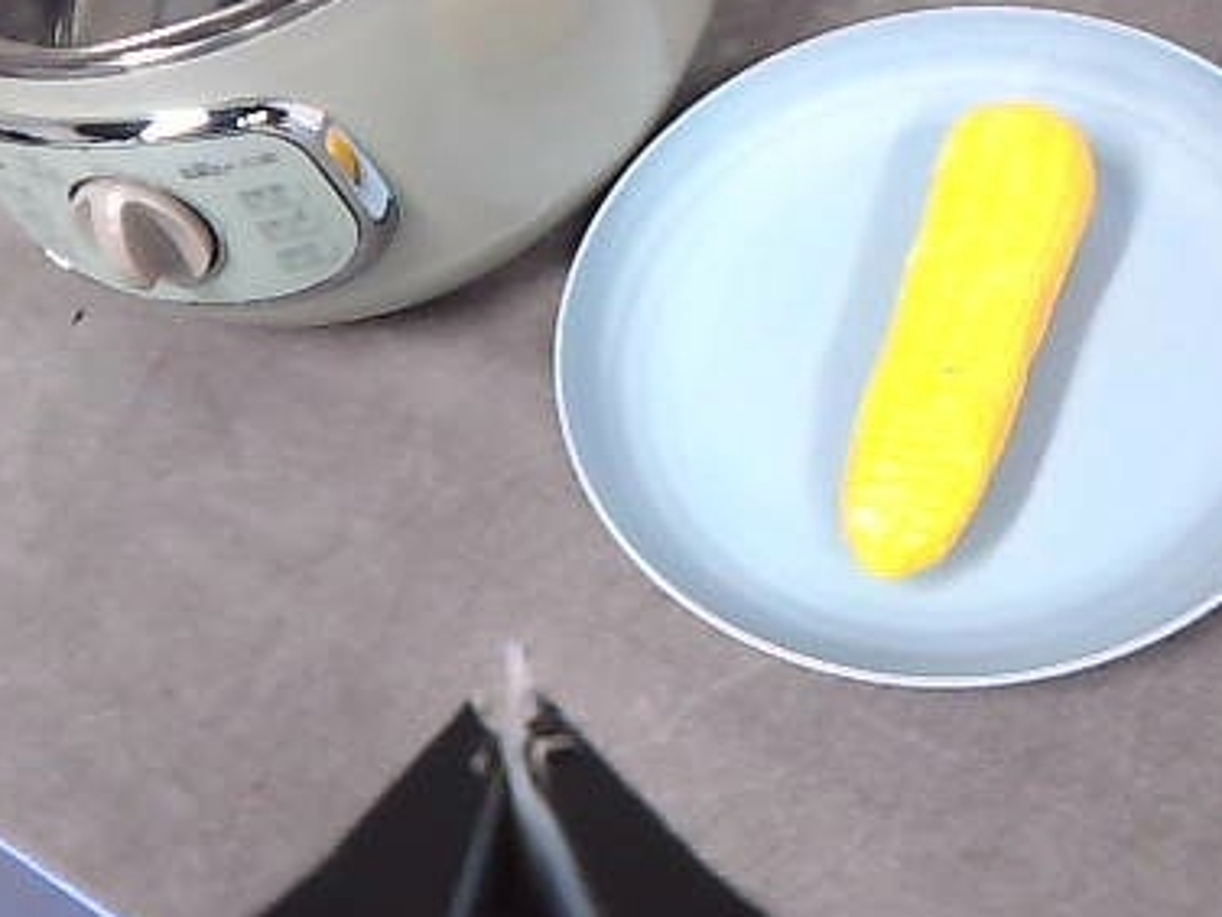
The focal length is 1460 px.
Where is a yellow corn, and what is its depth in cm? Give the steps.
Pixel: (1009, 209)
Edges: (885, 573), (1040, 107)
Span in the image = sqrt((1040 - 885)^2 + (573 - 107)^2) = 491 px
Real span ≈ 12.7 cm
Distance = focal length * real span / span in the image = 1460 * 12.7 / 491 = 37.8 cm
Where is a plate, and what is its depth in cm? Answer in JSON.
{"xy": [1204, 375], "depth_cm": 36.7}
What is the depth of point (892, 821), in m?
0.34
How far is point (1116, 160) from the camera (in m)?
0.40
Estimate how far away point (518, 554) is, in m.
0.41
